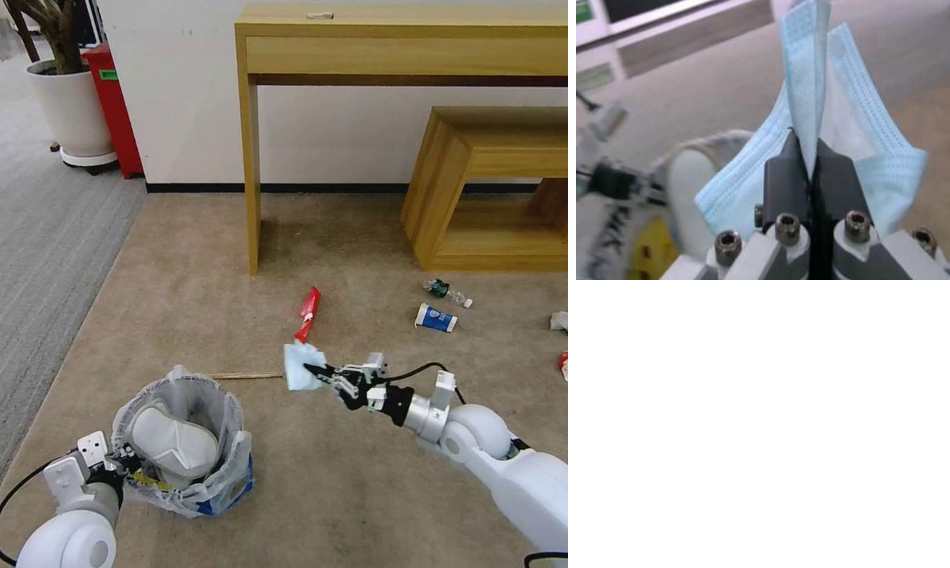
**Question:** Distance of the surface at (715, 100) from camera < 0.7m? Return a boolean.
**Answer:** False

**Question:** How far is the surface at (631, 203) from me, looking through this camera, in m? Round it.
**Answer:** 0.4

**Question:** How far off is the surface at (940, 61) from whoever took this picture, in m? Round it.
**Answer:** 1.2

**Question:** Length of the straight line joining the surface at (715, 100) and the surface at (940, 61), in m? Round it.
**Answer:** 1.1

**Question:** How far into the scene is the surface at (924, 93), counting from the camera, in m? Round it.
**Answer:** 1.0

